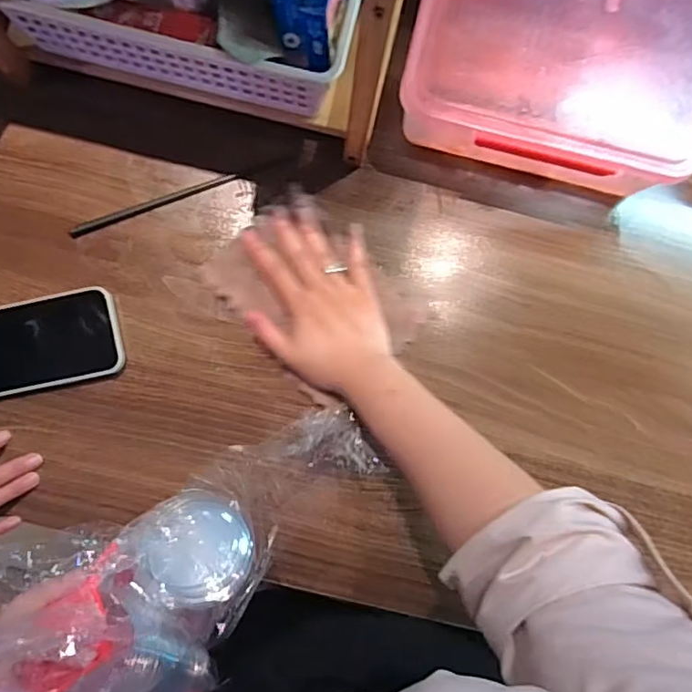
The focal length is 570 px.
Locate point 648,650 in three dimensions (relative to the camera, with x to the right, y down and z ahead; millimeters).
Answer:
(135, 137, 248)

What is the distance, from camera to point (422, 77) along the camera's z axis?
1.586 ft

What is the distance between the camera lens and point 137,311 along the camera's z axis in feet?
1.770

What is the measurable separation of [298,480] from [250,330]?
14.8cm

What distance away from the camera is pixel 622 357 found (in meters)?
0.555

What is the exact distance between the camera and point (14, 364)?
51.5 cm

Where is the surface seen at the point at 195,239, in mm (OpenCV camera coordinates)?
(-145, -100, 549)

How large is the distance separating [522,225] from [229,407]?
0.329 meters

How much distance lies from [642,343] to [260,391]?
1.203 feet

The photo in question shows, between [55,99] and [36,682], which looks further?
[55,99]

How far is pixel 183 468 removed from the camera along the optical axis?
525mm

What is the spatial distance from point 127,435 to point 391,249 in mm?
308

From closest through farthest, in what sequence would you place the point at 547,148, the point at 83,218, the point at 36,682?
the point at 36,682, the point at 547,148, the point at 83,218

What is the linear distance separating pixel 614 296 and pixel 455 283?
0.508ft

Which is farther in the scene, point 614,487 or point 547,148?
point 614,487

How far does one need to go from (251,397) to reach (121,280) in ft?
0.545

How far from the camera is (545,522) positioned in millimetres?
319

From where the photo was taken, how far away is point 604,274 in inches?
22.30

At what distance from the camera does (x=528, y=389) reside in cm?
54.7

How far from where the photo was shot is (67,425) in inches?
20.46

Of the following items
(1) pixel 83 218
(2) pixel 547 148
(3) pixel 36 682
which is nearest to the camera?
(3) pixel 36 682

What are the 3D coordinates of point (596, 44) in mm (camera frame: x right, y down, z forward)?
(202, -242, 500)
